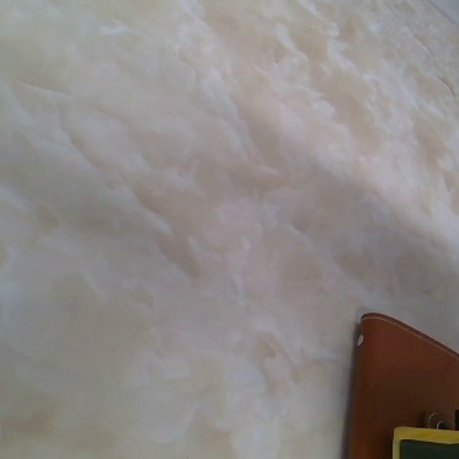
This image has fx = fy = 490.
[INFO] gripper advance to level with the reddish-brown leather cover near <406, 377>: 13.4 centimetres
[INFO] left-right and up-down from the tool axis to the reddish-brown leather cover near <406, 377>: 9.5 centimetres right, 11.2 centimetres down
